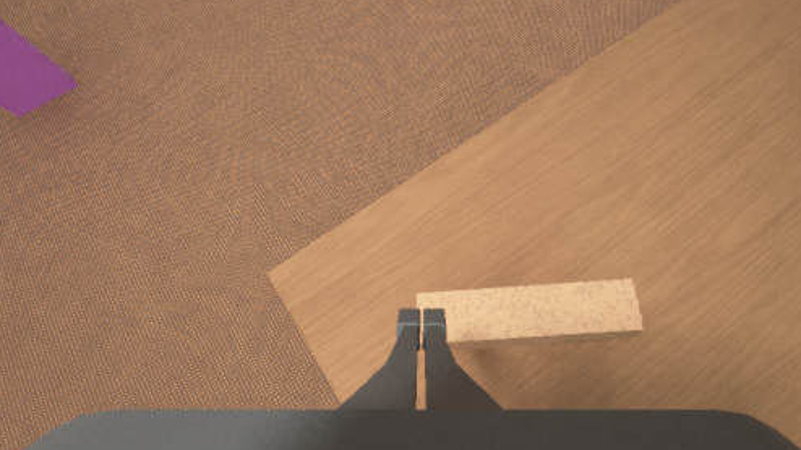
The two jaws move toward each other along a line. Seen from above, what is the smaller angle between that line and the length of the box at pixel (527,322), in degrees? approx. 3°
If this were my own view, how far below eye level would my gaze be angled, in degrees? approx. 69°
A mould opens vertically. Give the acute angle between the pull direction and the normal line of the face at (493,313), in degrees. approx. 0°
